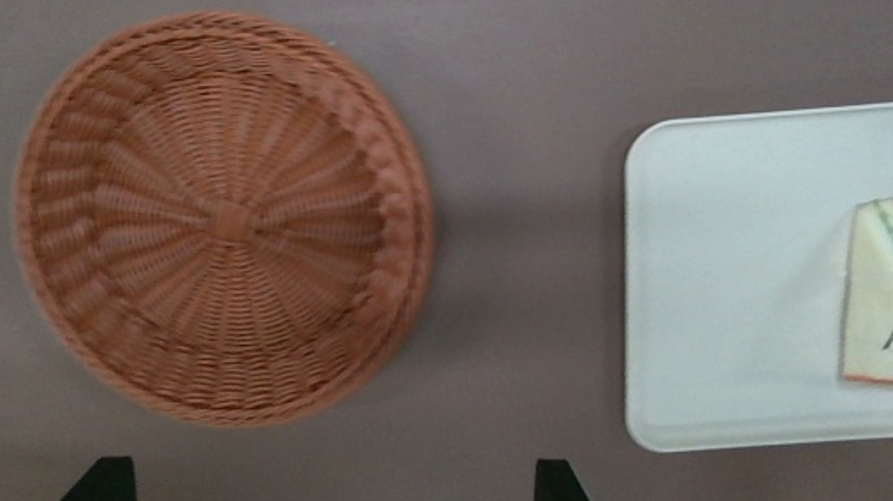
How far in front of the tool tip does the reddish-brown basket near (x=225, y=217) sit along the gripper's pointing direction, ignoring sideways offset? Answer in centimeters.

About 35.5 centimeters

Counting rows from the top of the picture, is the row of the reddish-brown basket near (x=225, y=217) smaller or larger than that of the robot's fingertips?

Smaller

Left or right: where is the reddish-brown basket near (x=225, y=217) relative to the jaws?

Left

